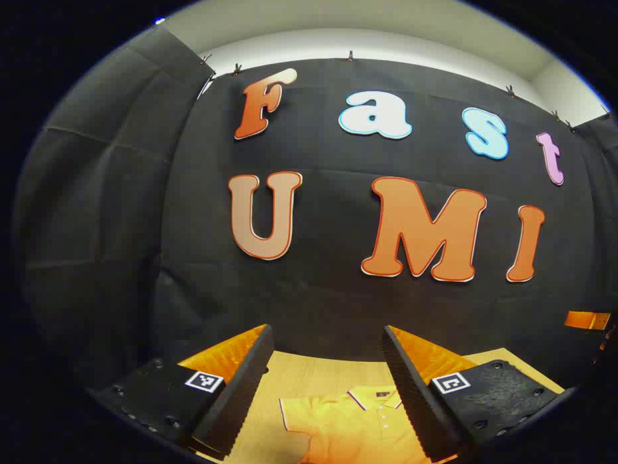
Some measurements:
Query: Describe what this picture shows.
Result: A fisheye view shows two gripper fingers with square markers above a yellow collared shirt on a light wooden surface, with colorful letters spelling "Fast UMI" on a black cloth backdrop.
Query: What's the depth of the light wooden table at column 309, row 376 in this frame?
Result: roughly 21.0 in
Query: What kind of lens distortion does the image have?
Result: Wide-angle fisheye distortion
